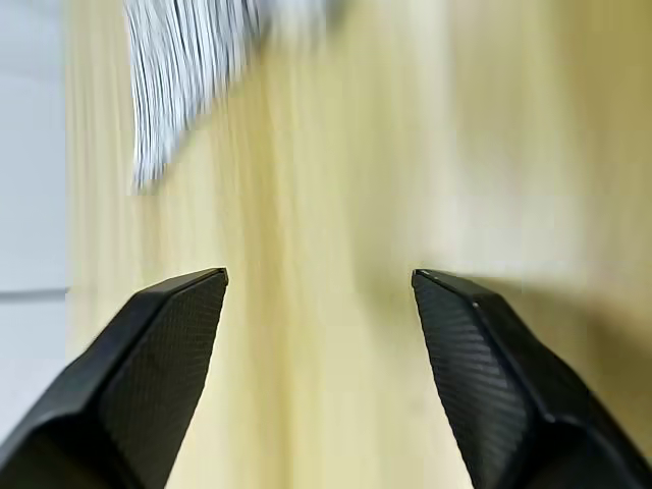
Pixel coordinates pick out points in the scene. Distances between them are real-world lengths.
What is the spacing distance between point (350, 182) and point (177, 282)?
0.237 ft

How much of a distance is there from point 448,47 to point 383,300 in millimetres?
81

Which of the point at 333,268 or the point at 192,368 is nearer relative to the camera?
the point at 192,368

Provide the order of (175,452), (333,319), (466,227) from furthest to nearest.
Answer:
(333,319)
(466,227)
(175,452)

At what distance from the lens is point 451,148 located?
93 mm

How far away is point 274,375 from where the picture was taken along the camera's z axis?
154mm

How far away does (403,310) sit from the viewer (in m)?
0.104

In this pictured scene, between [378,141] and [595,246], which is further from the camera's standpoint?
[378,141]

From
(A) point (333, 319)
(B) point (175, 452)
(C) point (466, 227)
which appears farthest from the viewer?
(A) point (333, 319)

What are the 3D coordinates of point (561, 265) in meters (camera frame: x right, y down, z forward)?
(0.058, 0.001, 0.077)

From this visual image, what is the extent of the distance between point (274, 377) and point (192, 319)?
8.8 cm

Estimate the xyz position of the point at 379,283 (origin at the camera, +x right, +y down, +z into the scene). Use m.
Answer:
(0.018, 0.008, 0.112)

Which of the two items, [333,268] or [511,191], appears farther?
[333,268]

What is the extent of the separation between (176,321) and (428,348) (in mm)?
70

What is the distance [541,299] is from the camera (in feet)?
0.265

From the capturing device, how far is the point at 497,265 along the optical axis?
87mm

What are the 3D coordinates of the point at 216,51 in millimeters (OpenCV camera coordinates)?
(-61, -114, 168)

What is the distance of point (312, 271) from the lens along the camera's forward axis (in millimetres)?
137

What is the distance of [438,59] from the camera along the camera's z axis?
94 millimetres

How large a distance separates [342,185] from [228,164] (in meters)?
0.084

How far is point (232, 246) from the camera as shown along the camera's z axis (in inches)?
6.94

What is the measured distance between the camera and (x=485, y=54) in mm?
85
